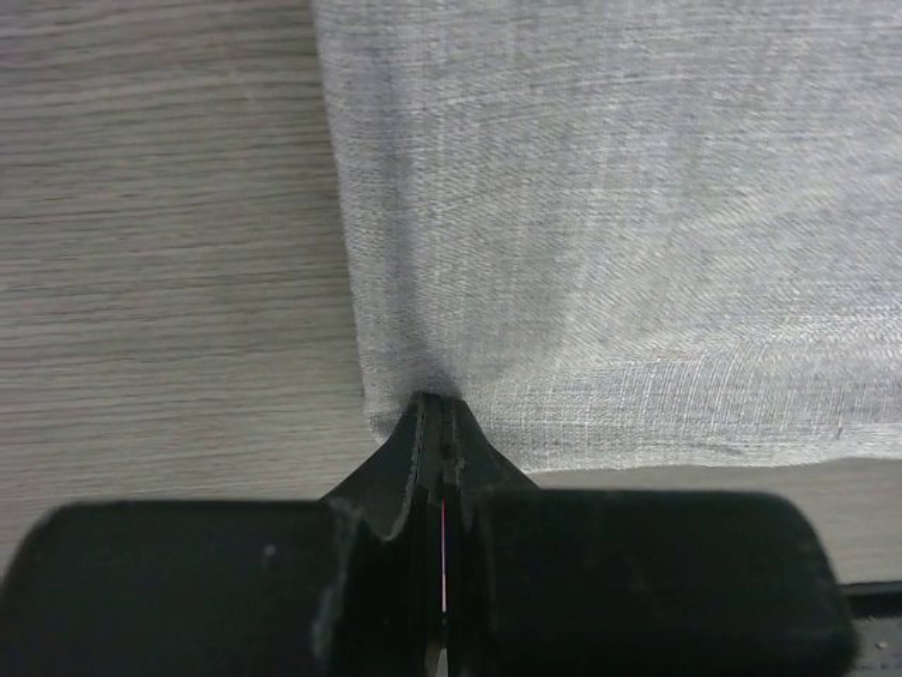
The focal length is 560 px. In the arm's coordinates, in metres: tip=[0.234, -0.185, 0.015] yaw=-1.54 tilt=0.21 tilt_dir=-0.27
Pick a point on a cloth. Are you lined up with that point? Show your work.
Cloth: pixel (622, 212)
Going straight down, the gripper lands at: (439, 402)
Offset right in the picture: about 0.038 m
Offset up in the picture: about 0.057 m
Picture right, in the arm's axes = (cos(yaw), sin(yaw)) = (cos(-1.54), sin(-1.54)) = (0.031, -1.000)
Picture up, in the arm's axes = (-sin(yaw), cos(yaw)) = (1.000, 0.031)
Move = offset right * picture right + offset up * picture up = 0.038 * (0.031, -1.000) + 0.057 * (1.000, 0.031) = (0.058, -0.036) m
Target = tip + move = (0.234, -0.185) + (0.058, -0.036) = (0.292, -0.221) m
Distance to move = sqrt(0.058^2 + (-0.036)^2) = 0.068 m
Lined up (within 0.02 m)? 0.068 >= 0.02, so no
